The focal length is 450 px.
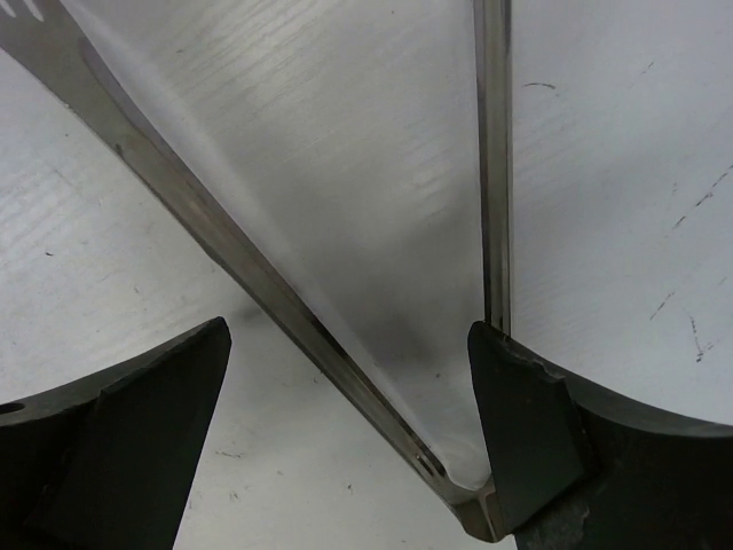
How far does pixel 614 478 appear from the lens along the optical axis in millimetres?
63

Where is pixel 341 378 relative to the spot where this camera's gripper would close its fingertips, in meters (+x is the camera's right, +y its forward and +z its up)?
(-0.003, 0.020, -0.020)

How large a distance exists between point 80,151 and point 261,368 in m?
0.091

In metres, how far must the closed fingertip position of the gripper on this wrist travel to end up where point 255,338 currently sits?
0.035

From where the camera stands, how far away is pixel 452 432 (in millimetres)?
182

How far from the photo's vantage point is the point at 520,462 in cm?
10.2

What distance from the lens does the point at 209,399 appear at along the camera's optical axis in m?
0.131

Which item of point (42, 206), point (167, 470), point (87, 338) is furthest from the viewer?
point (87, 338)

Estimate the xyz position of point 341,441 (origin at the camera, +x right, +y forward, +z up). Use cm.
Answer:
(-1.0, 18.4, -6.6)

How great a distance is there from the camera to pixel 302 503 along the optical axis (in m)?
0.202

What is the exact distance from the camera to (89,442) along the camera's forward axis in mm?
76

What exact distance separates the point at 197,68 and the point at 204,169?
1.08 inches

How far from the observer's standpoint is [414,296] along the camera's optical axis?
15.2 cm

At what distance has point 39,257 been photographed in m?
0.145

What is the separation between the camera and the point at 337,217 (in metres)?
0.139

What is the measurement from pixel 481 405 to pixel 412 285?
0.043 meters

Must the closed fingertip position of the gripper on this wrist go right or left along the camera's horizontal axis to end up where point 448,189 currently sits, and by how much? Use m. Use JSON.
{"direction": "right", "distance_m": 0.031}

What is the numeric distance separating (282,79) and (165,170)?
0.044m

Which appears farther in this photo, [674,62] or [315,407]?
[315,407]

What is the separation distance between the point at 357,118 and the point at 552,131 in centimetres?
5.6

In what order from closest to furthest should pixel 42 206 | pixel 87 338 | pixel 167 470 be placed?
pixel 167 470 → pixel 42 206 → pixel 87 338

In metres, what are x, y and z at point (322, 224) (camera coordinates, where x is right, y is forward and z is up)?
(-0.014, 0.140, 0.018)

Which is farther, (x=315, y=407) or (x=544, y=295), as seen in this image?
(x=315, y=407)

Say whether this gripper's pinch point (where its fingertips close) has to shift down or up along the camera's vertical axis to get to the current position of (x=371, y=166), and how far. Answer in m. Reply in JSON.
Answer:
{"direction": "up", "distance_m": 0.050}

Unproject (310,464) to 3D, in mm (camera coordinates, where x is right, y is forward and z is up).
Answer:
(-24, 190, -78)

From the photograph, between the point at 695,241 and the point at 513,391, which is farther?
the point at 695,241

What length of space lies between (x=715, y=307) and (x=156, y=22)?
0.647 ft
